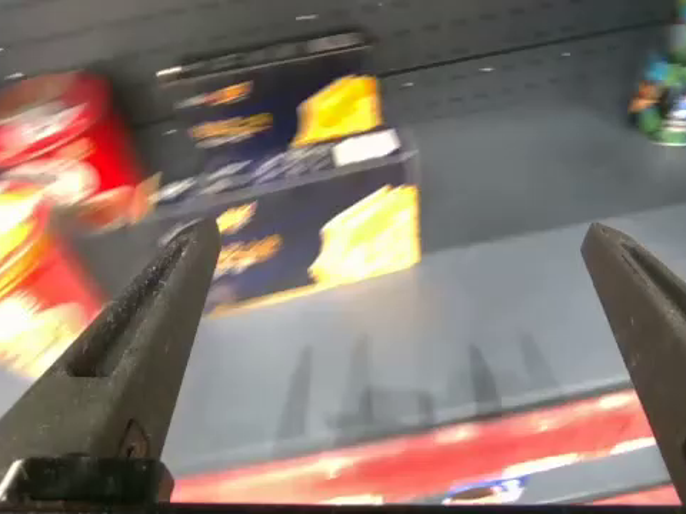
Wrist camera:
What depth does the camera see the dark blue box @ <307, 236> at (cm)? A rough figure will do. Around 28 centimetres.
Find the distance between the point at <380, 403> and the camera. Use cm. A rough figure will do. Around 27 centimetres.
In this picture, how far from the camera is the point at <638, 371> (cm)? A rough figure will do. Around 9 centimetres.
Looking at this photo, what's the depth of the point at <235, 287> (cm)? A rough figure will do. Around 31 centimetres.
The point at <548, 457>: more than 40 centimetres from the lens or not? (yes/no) No.
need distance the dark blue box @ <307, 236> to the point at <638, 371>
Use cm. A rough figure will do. Around 21 centimetres.
